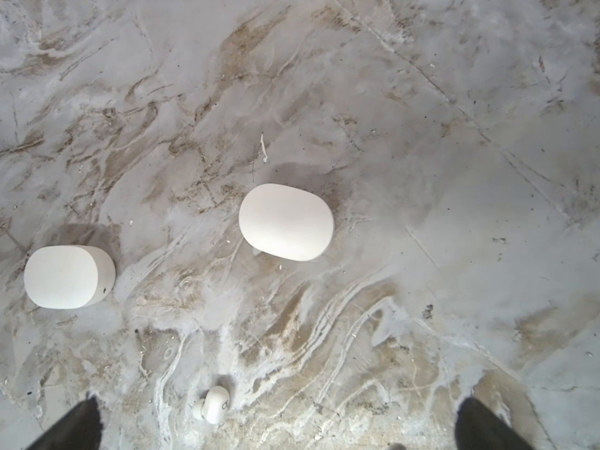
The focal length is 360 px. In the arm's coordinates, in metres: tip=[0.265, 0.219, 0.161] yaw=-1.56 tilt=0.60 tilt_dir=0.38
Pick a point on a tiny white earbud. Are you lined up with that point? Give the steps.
Tiny white earbud: pixel (216, 400)
Spot straight below the gripper: (329, 314)
Offset right in the picture ≈ -0.072 m
Offset up in the picture ≈ -0.050 m
Picture right, in the arm's axes = (cos(yaw), sin(yaw)) = (cos(-1.56), sin(-1.56)) = (0.011, -1.000)
Picture up, in the arm's axes = (-sin(yaw), cos(yaw)) = (1.000, 0.011)
Move = offset right * picture right + offset up * picture up = -0.072 * (0.011, -1.000) + (-0.050) * (1.000, 0.011) = (-0.051, 0.071) m
Target = tip + move = (0.265, 0.219) + (-0.051, 0.071) = (0.214, 0.290) m
Distance to move = sqrt((-0.051)^2 + 0.071^2) = 0.087 m
Lined up (within 0.02 m)? 0.087 >= 0.02, so no
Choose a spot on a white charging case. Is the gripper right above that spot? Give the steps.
White charging case: pixel (69, 272)
Spot straight below the gripper: (329, 314)
Offset right in the picture ≈ -0.173 m
Offset up in the picture ≈ 0.026 m
Picture right, in the arm's axes = (cos(yaw), sin(yaw)) = (cos(-1.56), sin(-1.56)) = (0.011, -1.000)
Picture up, in the arm's axes = (-sin(yaw), cos(yaw)) = (1.000, 0.011)
Move = offset right * picture right + offset up * picture up = -0.173 * (0.011, -1.000) + 0.026 * (1.000, 0.011) = (0.024, 0.173) m
Target = tip + move = (0.265, 0.219) + (0.024, 0.173) = (0.289, 0.392) m
Distance to move = sqrt(0.024^2 + 0.173^2) = 0.175 m
Lined up (within 0.02 m)? 0.175 >= 0.02, so no
